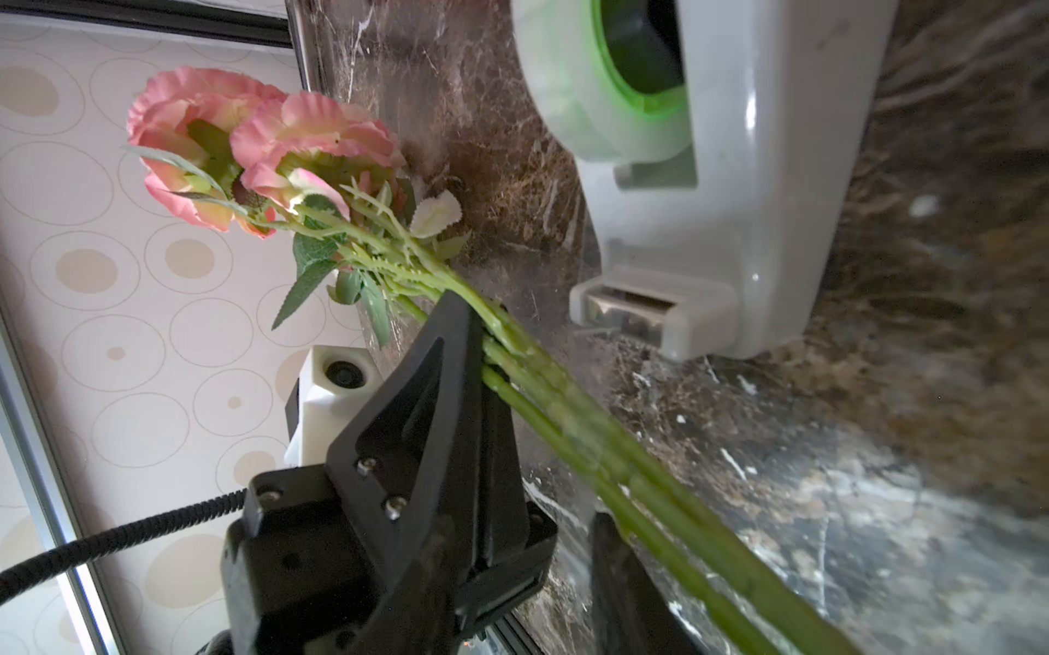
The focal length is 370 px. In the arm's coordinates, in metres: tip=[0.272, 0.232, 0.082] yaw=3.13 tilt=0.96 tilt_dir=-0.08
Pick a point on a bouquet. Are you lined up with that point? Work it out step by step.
Bouquet: pixel (257, 158)
Spot straight below the gripper: (690, 427)
Gap right in the image ≈ -0.156 m
Gap up in the image ≈ 0.083 m
Image right, in the arm's axes = (cos(yaw), sin(yaw)) = (cos(3.13), sin(3.13)) = (-1.000, 0.012)
Image up, in the arm's axes = (-sin(yaw), cos(yaw)) = (-0.012, -1.000)
Move = gap right × image right + gap up × image up = -0.156 × (-1.000, 0.012) + 0.083 × (-0.012, -1.000) = (0.155, -0.085) m
Goal = tip + move = (0.272, 0.232) + (0.155, -0.085) = (0.427, 0.147) m
Distance to move = √(0.155² + (-0.085)²) = 0.177 m
Lined up (within 0.02 m)? 0.177 ≥ 0.02, so no
